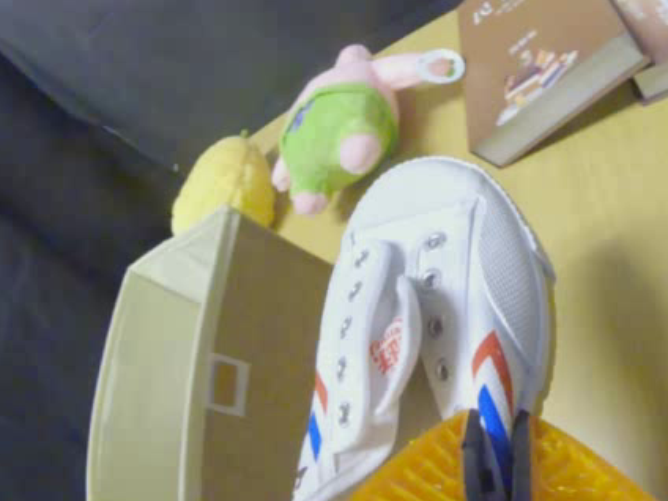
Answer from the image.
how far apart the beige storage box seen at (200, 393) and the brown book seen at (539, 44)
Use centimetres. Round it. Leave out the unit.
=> 40
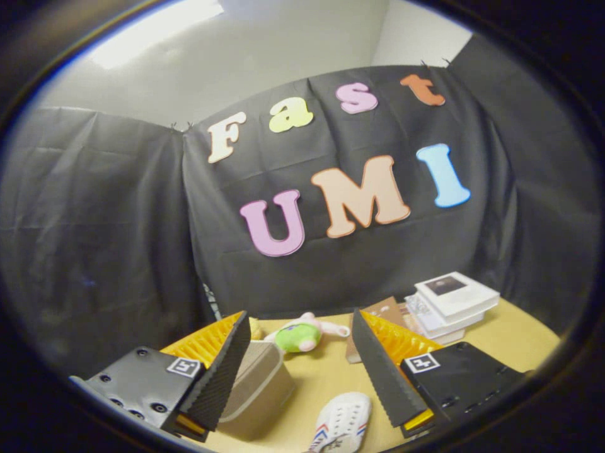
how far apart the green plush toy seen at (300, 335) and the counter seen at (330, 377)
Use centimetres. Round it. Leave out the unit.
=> 16
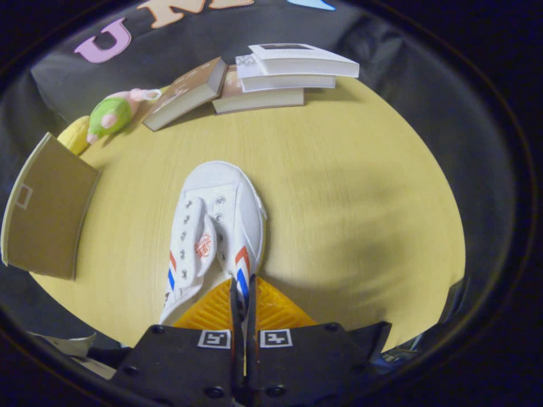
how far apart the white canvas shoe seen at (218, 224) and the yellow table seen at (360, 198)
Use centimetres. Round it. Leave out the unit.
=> 17
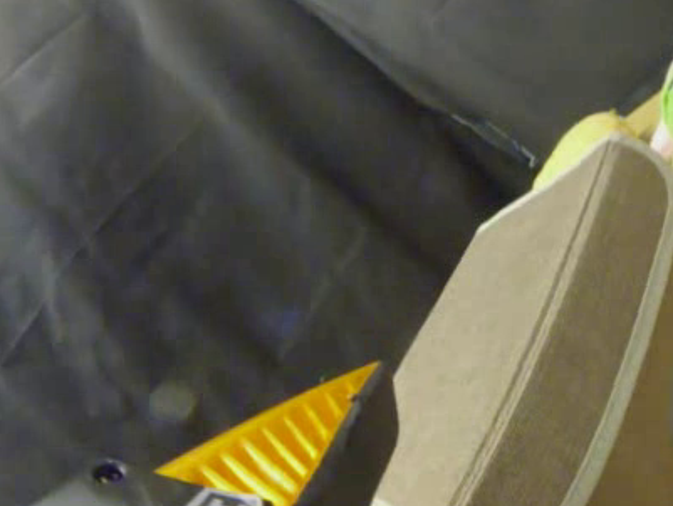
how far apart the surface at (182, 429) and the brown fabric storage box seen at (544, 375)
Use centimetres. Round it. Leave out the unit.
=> 78
